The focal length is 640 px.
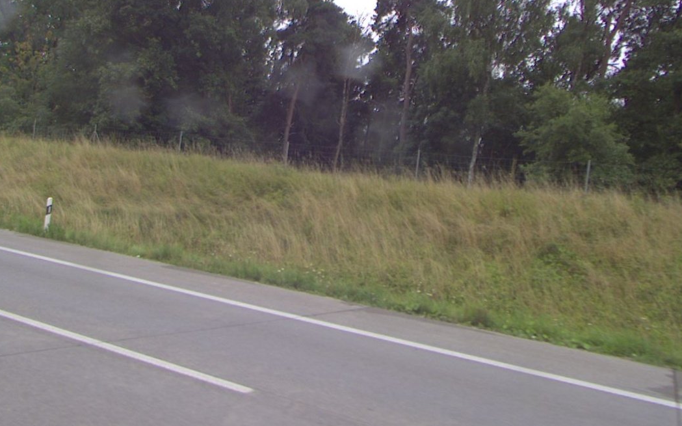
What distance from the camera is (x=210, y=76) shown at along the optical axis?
38.3 m

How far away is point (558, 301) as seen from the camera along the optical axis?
1518cm

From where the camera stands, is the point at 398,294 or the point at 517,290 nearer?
the point at 398,294

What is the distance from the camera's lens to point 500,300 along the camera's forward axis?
1506 centimetres

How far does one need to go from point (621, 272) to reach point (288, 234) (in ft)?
29.2

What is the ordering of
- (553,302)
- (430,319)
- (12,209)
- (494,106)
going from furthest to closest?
(494,106) → (12,209) → (553,302) → (430,319)

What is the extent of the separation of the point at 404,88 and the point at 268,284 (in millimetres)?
42085

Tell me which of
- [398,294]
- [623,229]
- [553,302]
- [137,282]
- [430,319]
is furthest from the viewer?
[623,229]

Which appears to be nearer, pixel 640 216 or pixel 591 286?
pixel 591 286

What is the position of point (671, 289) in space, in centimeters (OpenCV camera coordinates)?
(736, 164, 1509)

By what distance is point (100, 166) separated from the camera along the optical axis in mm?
24500

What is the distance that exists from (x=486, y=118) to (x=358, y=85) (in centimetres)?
2601

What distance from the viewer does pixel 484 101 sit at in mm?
41335

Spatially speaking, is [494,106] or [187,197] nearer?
[187,197]

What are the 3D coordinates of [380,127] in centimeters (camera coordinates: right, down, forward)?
(423, -904, 7141)

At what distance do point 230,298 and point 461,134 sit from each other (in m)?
35.8

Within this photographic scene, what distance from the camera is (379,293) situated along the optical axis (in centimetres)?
1362

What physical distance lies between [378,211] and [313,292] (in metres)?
7.46

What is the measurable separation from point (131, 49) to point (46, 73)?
5.67 meters

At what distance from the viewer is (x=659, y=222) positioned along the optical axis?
57.9 ft

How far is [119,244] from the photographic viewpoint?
56.5ft

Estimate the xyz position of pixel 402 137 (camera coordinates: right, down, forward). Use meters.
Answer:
(4.56, -5.51, 49.14)

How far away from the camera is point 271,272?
1433cm
